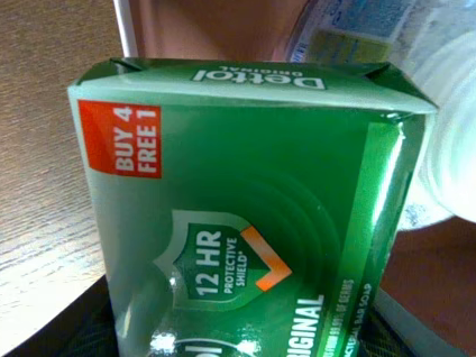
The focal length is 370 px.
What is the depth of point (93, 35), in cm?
17.5
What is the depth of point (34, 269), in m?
0.224
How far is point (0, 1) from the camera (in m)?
0.166
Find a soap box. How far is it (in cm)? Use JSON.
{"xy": [252, 156], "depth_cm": 5.6}
